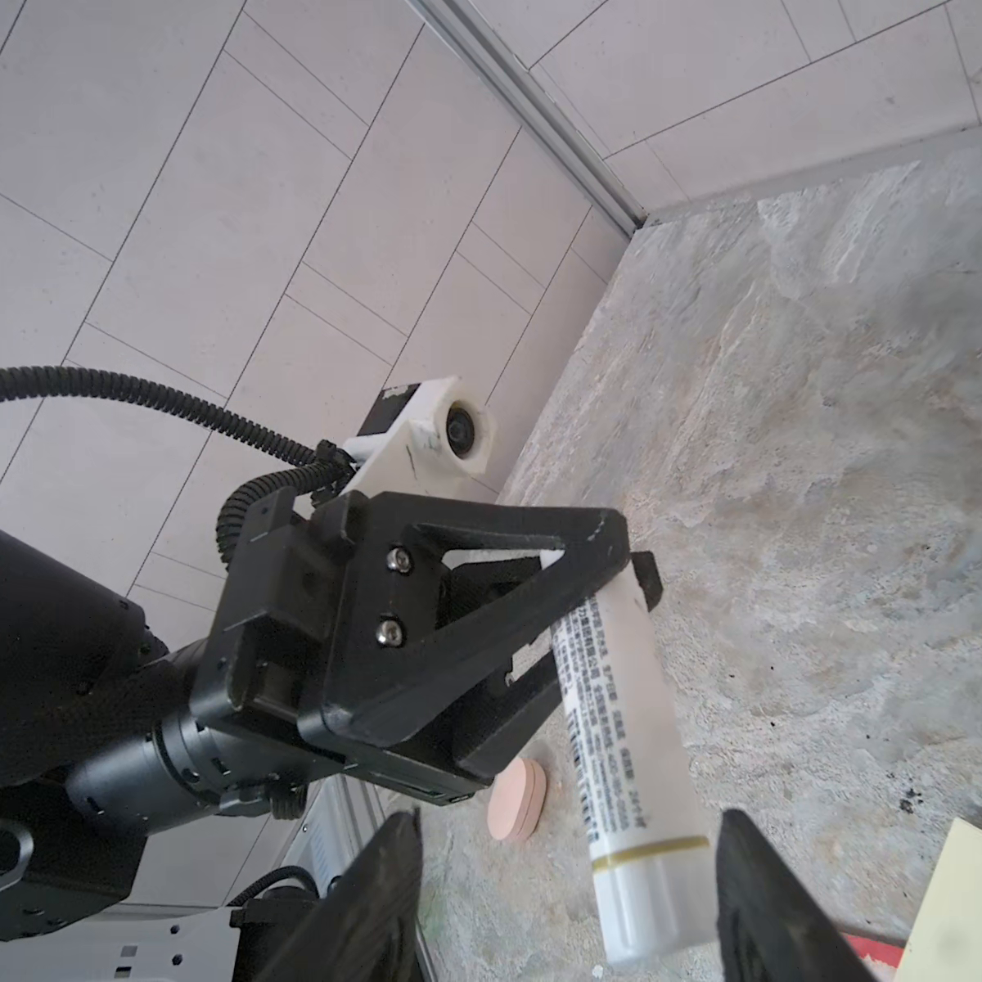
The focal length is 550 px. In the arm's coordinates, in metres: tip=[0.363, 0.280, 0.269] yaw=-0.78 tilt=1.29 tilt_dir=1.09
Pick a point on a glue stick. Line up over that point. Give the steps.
Glue stick: at (614, 731)
Where the gripper would land: (630, 864)
Gap right in the picture ≈ 0.002 m
Gap up in the picture ≈ 0.023 m
Picture right, in the arm's axes = (cos(yaw), sin(yaw)) = (cos(-0.78), sin(-0.78)) = (0.711, -0.703)
Picture up, in the arm's axes = (-sin(yaw), cos(yaw)) = (0.703, 0.711)
Move = gap right * picture right + gap up * picture up = 0.002 * (0.711, -0.703) + 0.023 * (0.703, 0.711) = (0.018, 0.015) m
New position = tip + move = (0.363, 0.280) + (0.018, 0.015) = (0.381, 0.295) m
Distance to move = sqrt(0.018^2 + 0.015^2) = 0.023 m
Already lined up (within 0.02 m)? 0.023 >= 0.02, so no
